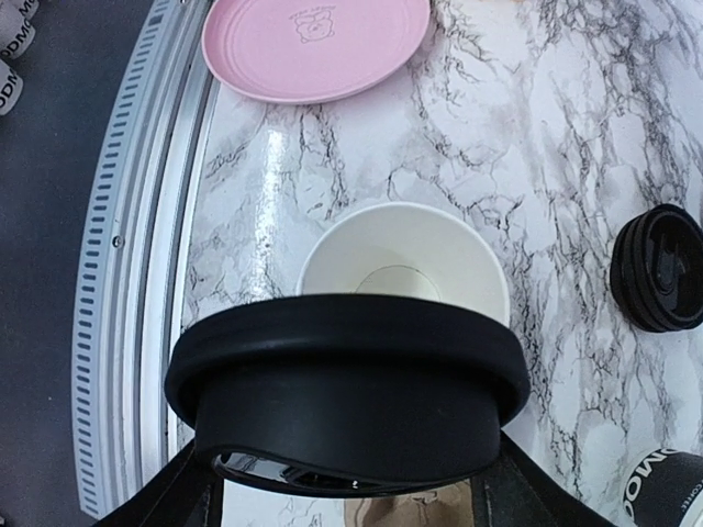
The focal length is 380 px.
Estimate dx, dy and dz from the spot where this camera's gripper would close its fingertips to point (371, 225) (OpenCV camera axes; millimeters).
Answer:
(11, -67, 70)

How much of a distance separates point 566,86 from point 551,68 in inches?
0.81

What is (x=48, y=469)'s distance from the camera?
10.83 inches

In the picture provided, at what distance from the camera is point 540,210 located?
25.4cm

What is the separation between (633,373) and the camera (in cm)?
22.7

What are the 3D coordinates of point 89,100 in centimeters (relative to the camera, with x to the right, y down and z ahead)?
(-27.9, -17.7, 32.7)

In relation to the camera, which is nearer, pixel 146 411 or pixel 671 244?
pixel 671 244

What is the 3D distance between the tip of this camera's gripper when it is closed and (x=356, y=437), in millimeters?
46

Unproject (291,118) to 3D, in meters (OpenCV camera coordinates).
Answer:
(-0.041, -0.115, 0.287)

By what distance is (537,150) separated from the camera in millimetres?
260

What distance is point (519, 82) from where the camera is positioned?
0.27 m

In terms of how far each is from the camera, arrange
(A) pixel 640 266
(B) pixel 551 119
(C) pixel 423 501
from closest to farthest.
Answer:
(A) pixel 640 266 < (C) pixel 423 501 < (B) pixel 551 119

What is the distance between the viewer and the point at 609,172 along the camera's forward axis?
0.25m

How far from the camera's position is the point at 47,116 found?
0.33 metres

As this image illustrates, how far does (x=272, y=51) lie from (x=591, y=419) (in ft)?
1.31

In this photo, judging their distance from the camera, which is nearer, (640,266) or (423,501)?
(640,266)

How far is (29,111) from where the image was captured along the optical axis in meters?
0.34

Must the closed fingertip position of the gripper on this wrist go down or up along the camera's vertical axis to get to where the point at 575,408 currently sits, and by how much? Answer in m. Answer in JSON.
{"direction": "down", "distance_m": 0.058}

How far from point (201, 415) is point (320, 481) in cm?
4.4

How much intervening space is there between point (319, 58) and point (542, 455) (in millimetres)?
360

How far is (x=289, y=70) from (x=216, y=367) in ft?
0.94

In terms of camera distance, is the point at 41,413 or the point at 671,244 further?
the point at 41,413

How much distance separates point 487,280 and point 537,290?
0.402 feet

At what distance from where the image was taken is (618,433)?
22.1 centimetres

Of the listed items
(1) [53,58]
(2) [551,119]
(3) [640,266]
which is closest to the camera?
(3) [640,266]

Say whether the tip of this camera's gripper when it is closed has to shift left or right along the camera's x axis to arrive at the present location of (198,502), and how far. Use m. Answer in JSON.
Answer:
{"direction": "left", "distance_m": 0.036}

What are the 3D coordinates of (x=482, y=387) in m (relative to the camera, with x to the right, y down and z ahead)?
(0.027, 0.025, 0.068)
